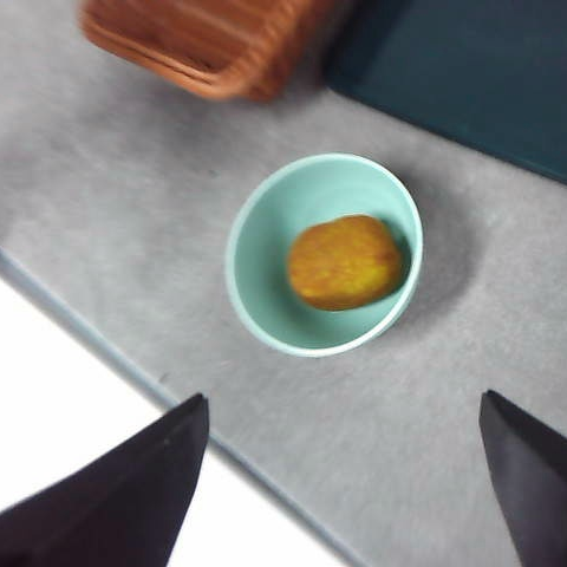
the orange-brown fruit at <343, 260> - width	6.7 centimeters
